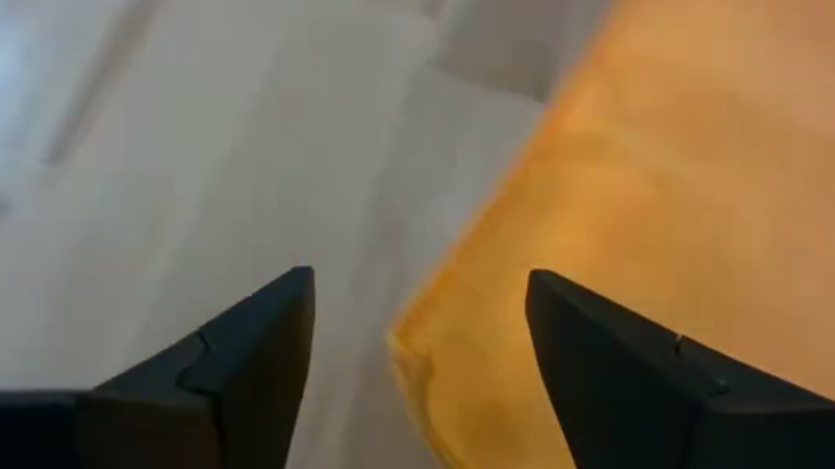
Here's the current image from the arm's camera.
L/R of the orange towel @ (694, 194) w.r.t. gripper: Right.
tool tip to the orange towel @ (694, 194) along axis: 48 mm.
